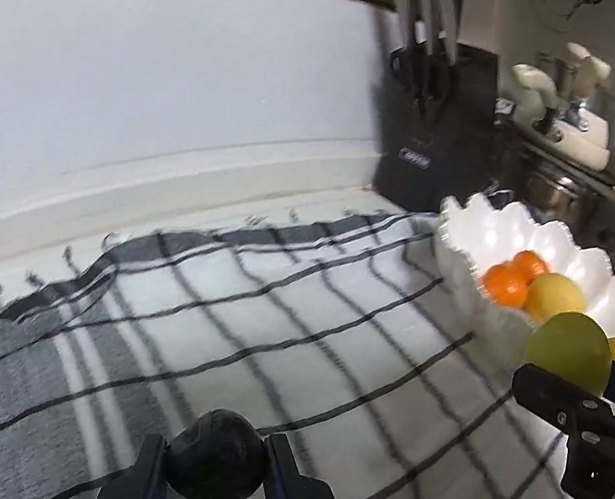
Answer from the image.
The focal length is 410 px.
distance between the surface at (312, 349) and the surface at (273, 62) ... 30.6cm
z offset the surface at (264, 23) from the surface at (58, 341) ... 14.4cm
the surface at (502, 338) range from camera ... 25.7cm
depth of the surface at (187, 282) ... 31.4cm
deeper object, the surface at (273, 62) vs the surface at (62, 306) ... The surface at (273, 62)
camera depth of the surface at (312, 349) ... 27.5cm
